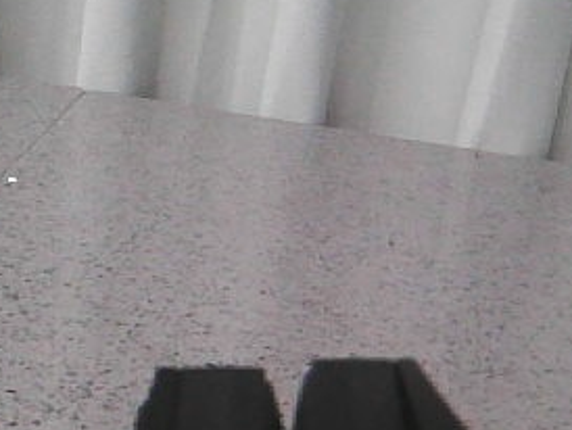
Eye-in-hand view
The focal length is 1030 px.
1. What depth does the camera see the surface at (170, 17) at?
~71.9 centimeters
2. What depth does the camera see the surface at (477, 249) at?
~53.5 centimeters
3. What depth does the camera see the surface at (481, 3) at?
~71.0 centimeters
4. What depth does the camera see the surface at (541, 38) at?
~70.8 centimeters
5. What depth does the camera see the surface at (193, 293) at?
~42.8 centimeters
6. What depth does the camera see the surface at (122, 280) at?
~43.0 centimeters
